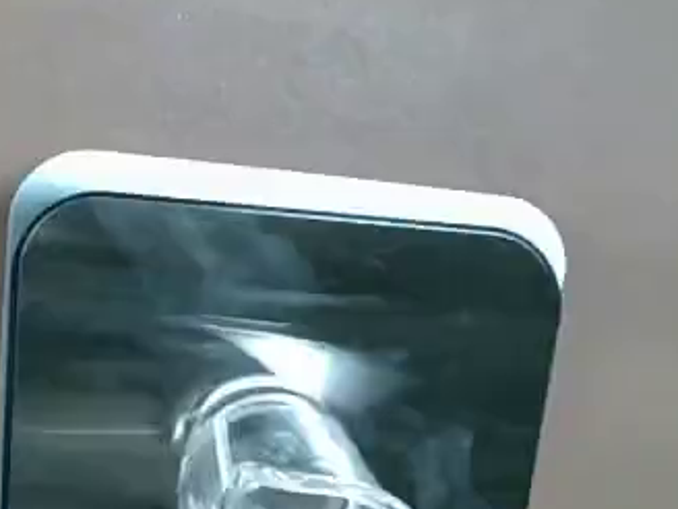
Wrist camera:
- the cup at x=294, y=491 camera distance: 196 mm
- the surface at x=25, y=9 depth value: 203 mm
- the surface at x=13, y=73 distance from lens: 204 mm
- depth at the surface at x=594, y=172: 238 mm
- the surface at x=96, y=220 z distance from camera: 186 mm
